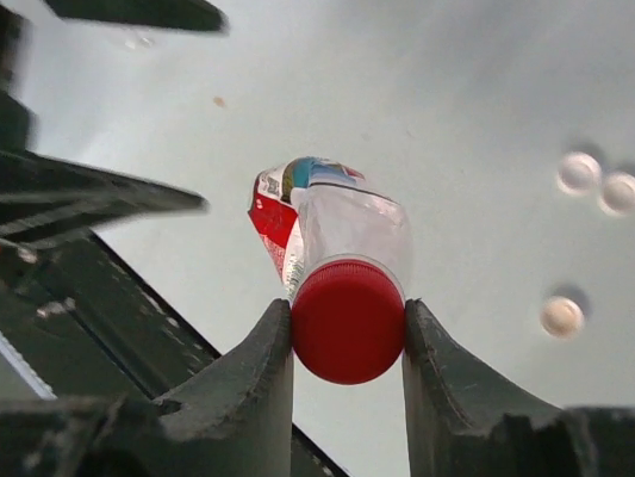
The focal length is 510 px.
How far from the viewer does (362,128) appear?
1.452ft

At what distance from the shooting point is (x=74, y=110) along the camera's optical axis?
51.9cm

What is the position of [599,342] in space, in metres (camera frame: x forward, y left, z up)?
(0.362, -0.209, -0.077)

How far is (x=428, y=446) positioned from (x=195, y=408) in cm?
4.6

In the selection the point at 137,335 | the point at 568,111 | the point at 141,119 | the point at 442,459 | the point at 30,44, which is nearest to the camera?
the point at 442,459

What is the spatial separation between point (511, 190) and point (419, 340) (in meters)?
0.326

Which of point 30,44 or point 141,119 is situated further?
point 30,44

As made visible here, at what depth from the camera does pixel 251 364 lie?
0.098m

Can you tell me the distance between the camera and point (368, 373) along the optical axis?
133 mm

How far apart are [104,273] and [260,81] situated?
223 millimetres

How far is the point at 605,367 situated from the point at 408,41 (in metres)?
0.312

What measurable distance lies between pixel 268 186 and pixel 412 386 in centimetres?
14.2

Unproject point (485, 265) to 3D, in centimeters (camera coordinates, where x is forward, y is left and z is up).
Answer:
(39.4, -13.2, -2.1)

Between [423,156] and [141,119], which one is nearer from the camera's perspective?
[423,156]

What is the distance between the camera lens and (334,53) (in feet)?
1.522

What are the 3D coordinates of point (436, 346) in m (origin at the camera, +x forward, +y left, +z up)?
(0.103, -0.024, -0.022)

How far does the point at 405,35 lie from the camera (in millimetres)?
451

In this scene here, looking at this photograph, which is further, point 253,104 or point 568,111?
point 253,104

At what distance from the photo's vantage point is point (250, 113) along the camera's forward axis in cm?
47.1

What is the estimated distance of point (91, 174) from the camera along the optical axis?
0.192 m

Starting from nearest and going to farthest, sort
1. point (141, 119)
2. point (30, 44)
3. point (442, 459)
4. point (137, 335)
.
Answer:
1. point (442, 459)
2. point (137, 335)
3. point (141, 119)
4. point (30, 44)

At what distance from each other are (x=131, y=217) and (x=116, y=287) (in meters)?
0.272

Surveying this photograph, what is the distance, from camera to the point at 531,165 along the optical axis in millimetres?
401
